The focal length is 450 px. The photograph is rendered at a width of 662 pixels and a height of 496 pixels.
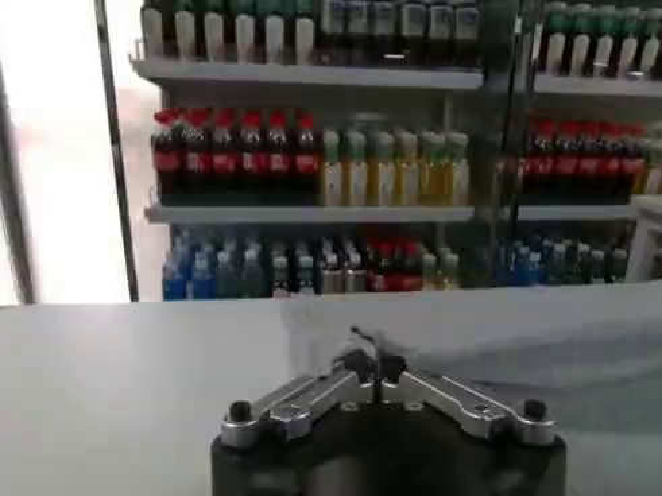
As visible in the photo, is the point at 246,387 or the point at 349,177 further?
the point at 349,177

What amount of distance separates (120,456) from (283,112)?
4.004 feet

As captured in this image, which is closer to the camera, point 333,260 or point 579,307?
point 579,307

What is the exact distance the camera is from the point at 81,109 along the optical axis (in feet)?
5.44

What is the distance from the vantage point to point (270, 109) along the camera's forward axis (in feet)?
4.68

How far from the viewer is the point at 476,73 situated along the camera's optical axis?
1.18 metres

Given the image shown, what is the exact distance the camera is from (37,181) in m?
1.72

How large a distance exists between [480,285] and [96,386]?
3.610 ft

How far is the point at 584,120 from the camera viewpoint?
1.55m

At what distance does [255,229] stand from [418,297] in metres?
0.98

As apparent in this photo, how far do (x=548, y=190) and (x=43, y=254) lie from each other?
1.87 m

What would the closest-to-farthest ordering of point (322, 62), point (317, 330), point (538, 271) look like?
point (317, 330) < point (322, 62) < point (538, 271)

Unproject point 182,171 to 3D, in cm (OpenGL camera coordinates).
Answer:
(-38.2, 19.7, -116.7)

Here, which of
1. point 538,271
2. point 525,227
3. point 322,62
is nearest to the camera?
point 322,62

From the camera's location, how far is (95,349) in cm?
36.5

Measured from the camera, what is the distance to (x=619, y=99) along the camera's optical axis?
5.090 feet

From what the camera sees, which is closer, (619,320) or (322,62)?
(619,320)

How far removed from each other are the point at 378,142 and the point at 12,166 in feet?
4.55

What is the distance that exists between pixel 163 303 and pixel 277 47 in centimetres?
86.9

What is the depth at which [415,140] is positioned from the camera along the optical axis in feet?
3.95

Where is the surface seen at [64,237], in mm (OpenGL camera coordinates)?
(-1057, 39, -1793)

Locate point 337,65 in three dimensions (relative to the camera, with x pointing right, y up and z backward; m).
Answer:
(0.019, 0.478, -1.171)

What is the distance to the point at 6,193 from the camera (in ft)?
5.54
